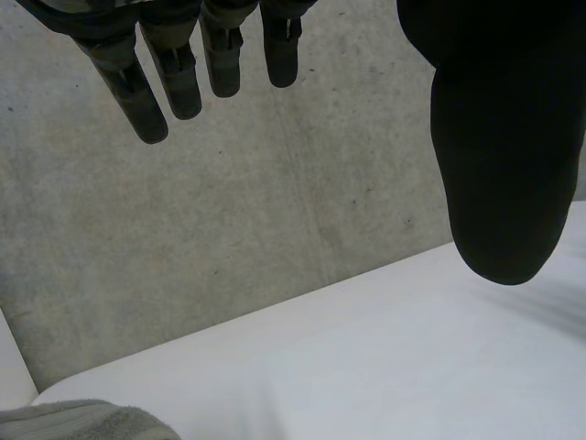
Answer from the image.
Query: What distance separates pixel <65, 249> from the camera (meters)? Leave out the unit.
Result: 0.627
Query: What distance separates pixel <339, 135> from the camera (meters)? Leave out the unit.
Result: 0.722
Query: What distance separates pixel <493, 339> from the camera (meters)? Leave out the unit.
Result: 0.422
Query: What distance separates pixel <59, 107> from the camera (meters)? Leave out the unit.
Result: 0.600
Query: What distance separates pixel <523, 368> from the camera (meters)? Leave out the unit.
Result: 0.364
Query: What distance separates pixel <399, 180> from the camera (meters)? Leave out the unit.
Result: 0.766
